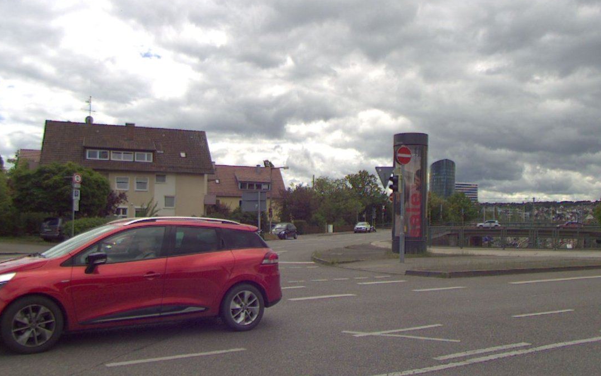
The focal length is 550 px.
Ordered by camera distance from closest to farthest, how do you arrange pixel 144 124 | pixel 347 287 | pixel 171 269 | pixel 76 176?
pixel 171 269 → pixel 347 287 → pixel 76 176 → pixel 144 124

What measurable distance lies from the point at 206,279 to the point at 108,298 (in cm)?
123

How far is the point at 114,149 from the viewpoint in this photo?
5476cm

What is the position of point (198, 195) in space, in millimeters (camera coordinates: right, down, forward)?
(-10426, 735, 55603)

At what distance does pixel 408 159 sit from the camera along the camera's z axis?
2267 cm

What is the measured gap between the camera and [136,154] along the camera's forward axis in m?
54.0

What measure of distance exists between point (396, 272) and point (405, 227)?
731cm

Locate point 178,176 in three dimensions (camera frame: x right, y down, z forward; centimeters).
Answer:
(-1231, -108, 5493)

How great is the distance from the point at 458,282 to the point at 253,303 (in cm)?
708

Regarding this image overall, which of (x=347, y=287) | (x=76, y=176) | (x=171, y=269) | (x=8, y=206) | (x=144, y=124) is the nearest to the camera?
(x=171, y=269)

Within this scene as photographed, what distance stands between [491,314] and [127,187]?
48.9 meters

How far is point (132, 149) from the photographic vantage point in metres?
53.8

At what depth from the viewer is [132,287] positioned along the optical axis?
6.46 m

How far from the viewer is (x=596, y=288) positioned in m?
12.0

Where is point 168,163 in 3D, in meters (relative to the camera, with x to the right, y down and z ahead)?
(-13.16, -2.30, 54.30)

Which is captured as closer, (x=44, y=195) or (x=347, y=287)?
(x=347, y=287)

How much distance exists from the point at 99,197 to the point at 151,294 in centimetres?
3217

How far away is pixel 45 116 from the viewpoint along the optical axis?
55.3 meters

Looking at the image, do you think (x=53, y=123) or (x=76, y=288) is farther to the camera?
(x=53, y=123)

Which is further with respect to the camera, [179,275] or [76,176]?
[76,176]

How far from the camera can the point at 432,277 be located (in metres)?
14.2

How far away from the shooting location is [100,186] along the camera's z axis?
120 ft

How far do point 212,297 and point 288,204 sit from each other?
6447 cm
